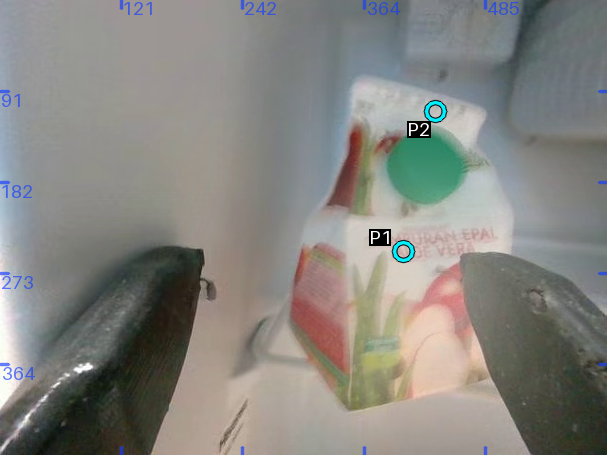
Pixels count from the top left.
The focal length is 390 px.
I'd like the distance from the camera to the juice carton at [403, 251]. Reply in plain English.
Roughly 5.3 in.
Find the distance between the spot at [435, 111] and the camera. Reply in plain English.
5.7 in, roughly.
